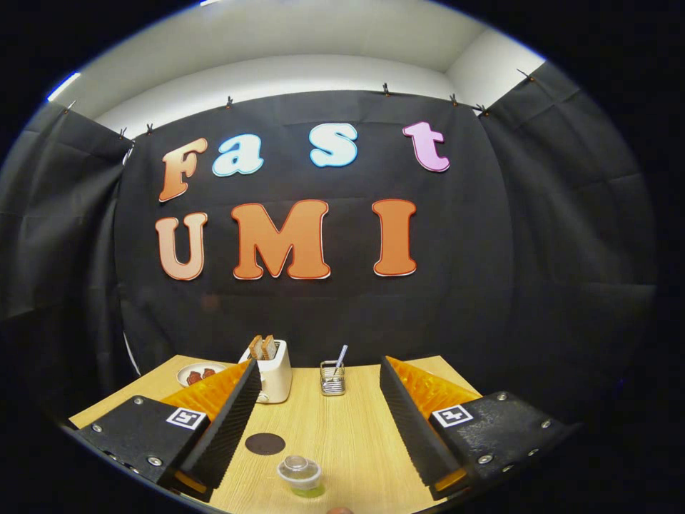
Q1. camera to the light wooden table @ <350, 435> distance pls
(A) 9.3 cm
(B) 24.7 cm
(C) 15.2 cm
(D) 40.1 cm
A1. D

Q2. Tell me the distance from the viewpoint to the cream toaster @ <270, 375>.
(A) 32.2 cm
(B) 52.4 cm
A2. B

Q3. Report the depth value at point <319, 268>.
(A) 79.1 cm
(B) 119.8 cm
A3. A

